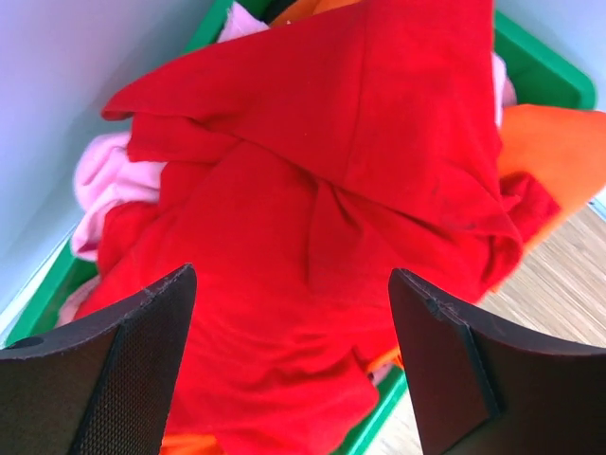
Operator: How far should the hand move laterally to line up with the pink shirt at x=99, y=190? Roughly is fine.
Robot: left 4 in
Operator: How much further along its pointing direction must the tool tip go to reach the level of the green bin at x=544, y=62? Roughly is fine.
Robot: approximately 7 in
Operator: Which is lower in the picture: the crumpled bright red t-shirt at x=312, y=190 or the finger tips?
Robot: the finger tips
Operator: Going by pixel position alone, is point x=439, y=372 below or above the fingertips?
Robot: below
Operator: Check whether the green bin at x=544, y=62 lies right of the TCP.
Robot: yes
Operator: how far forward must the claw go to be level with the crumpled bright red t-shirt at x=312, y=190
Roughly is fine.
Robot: approximately 2 in
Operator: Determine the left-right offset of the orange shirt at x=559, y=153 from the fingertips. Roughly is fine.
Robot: right 7 in
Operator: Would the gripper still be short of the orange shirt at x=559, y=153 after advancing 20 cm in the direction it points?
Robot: no
